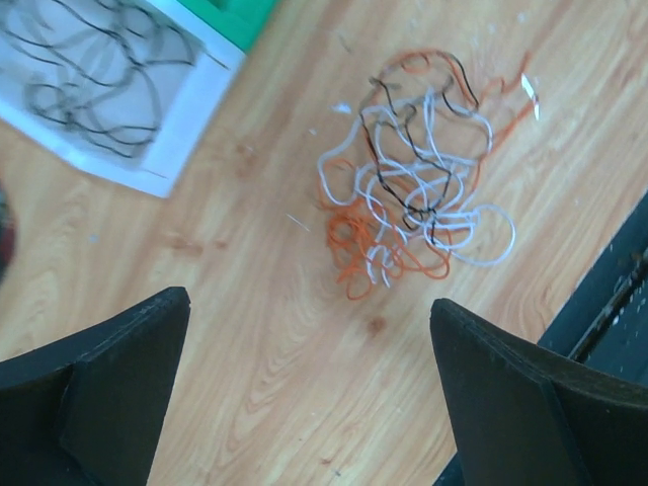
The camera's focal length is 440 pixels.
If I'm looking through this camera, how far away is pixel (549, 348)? Roughly 35.3 cm.
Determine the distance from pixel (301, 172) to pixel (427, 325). I get 15.8 cm.
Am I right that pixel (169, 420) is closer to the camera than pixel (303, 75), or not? No.
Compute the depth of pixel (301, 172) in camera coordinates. Close to 34.3 cm.
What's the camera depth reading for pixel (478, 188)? Pixel (478, 188) sits about 33.5 cm away.
